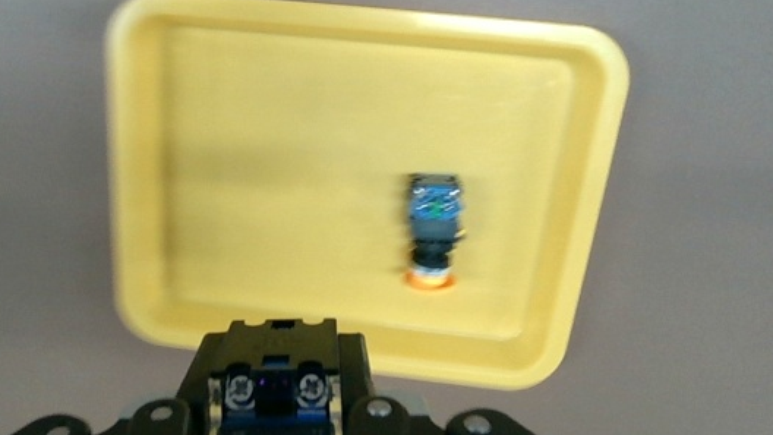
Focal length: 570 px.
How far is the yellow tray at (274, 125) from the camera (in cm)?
38.7
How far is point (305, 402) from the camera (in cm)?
11.7
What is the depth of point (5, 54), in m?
0.412
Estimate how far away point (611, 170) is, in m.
0.387
